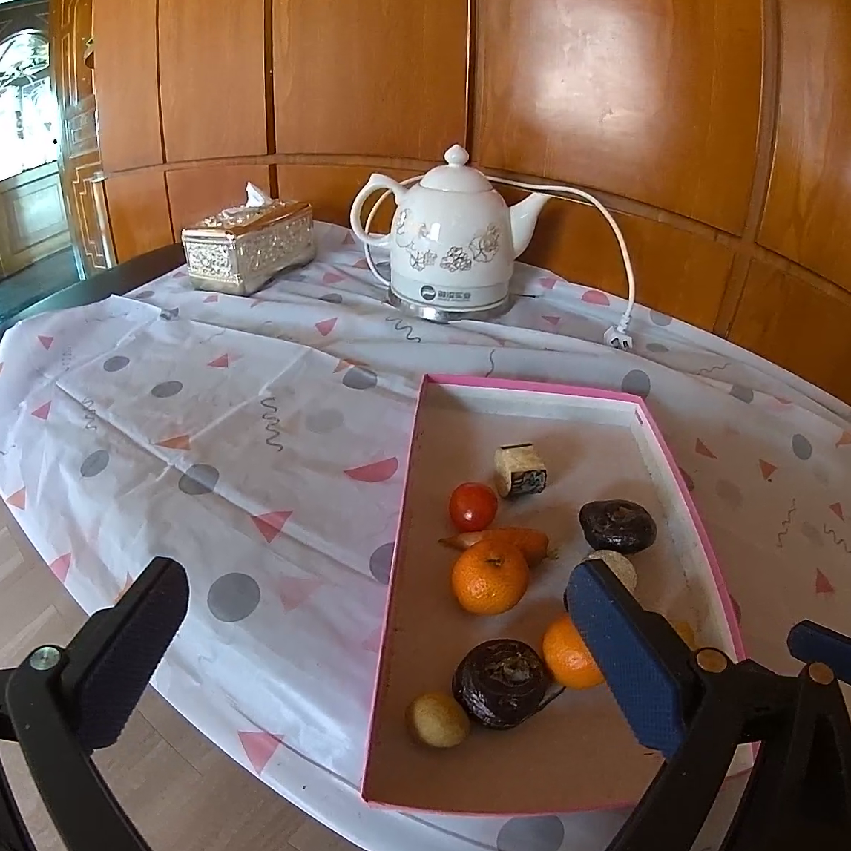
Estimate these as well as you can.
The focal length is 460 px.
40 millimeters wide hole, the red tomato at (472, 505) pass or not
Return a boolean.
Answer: True
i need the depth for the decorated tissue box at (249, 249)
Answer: That's 55.6 centimeters.
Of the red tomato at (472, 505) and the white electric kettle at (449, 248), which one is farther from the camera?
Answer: Looks like the white electric kettle.
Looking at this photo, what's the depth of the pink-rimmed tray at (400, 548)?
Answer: Maybe 23.2 centimeters.
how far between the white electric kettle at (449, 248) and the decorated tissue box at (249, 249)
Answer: They're about 26.8 centimeters apart.
